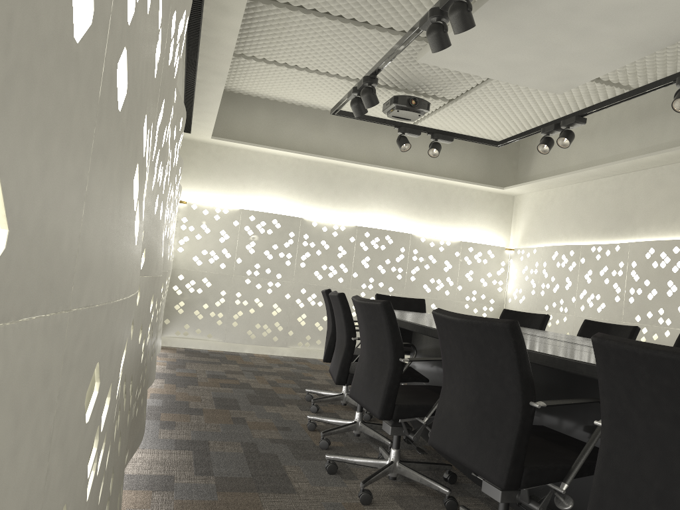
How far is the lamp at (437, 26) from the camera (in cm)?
267.3
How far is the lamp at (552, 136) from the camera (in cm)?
415.3
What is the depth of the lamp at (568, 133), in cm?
393.8
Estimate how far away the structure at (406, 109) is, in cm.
495.7
